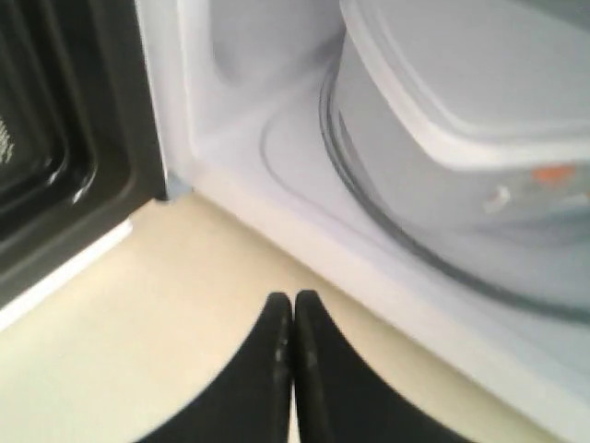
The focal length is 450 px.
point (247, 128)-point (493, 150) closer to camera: Point (493, 150).
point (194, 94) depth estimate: 22.4 centimetres.
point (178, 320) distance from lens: 23.3 centimetres.
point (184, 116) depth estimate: 23.0 centimetres.
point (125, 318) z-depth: 23.1 centimetres.
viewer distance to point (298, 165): 24.9 centimetres.
